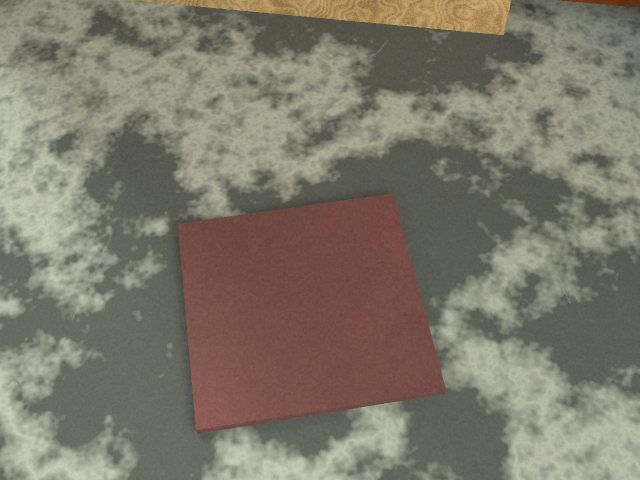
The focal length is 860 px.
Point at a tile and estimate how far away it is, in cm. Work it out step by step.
Pixel: (303, 313)
Edge pixels: (187, 328), (419, 291)
Size in the image = sqrt((419 - 187)^2 + (328 - 291)^2) = 235 px
Physical size: about 7.5 cm
Distance from the camera = focal length * physical size / size in the image = 860 * 7.5 / 235 = 27.4 cm
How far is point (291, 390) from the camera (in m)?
0.26
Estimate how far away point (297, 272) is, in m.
0.28
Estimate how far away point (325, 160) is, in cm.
30.9
